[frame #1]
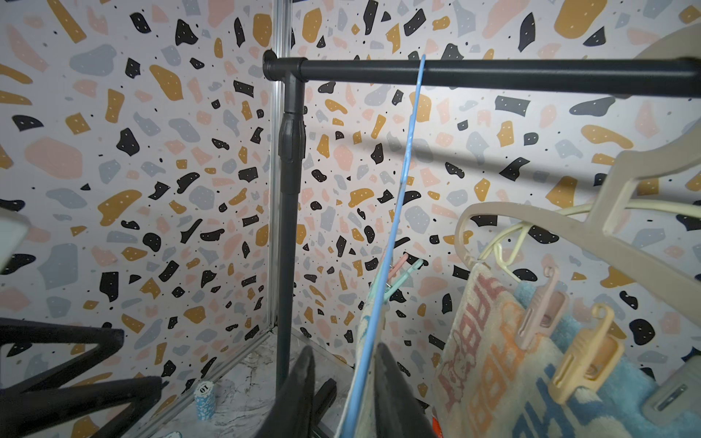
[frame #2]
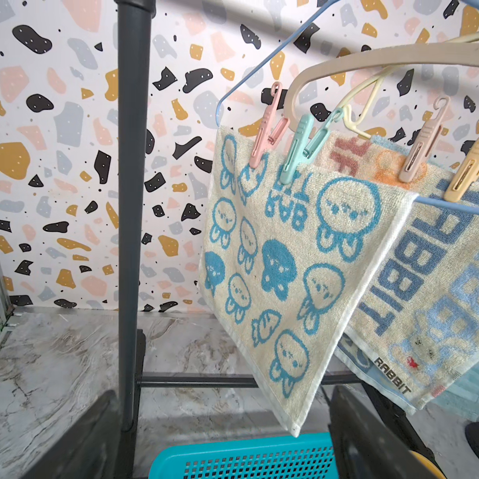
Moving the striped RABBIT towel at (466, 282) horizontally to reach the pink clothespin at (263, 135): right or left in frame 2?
left
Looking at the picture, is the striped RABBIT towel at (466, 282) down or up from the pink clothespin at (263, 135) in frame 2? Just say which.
down
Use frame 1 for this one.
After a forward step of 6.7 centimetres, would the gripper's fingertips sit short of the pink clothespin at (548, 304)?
Yes
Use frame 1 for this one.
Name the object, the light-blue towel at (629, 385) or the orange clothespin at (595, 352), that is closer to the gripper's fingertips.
orange clothespin
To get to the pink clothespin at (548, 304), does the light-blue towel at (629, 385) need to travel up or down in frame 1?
up
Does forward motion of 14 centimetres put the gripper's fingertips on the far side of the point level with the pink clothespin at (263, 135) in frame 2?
No
